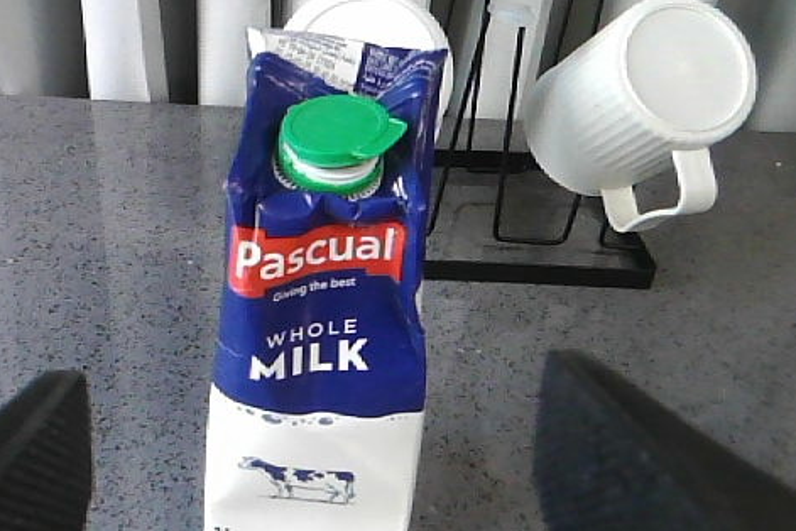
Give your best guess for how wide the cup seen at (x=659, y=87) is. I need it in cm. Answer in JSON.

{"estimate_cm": 11.1}

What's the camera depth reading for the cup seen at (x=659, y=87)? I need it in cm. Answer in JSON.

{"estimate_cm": 38.4}

